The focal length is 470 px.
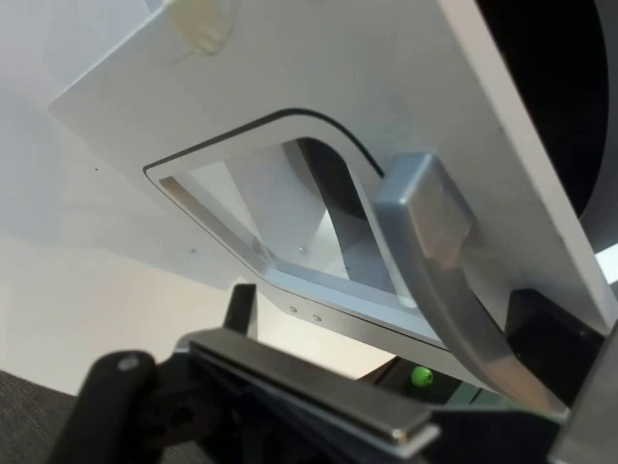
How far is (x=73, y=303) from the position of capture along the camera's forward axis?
14.95 inches

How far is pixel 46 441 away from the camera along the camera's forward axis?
1.070 metres

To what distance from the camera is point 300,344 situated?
0.525m

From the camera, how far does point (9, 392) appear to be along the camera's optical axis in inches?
39.94

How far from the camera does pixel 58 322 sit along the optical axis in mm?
373

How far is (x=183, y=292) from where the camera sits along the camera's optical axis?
0.436 meters

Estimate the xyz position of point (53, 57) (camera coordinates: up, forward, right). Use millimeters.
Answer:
(133, 355, -194)

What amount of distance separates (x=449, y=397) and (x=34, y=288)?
1.612 m

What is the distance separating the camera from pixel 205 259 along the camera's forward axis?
44.7 centimetres

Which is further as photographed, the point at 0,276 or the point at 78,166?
the point at 78,166

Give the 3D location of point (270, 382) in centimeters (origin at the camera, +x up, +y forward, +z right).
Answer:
(-3.0, 9.2, -0.8)

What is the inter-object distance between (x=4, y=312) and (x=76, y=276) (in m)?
0.055

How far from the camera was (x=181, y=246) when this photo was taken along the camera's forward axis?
431 mm

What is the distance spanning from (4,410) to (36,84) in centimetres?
94.7

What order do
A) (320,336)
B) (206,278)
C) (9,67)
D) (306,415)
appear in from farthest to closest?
(320,336)
(206,278)
(9,67)
(306,415)

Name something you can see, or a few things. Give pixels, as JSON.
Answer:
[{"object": "curved grey handle", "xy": [439, 277]}]

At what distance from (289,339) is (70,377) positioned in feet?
0.719

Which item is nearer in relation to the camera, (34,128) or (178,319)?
(34,128)
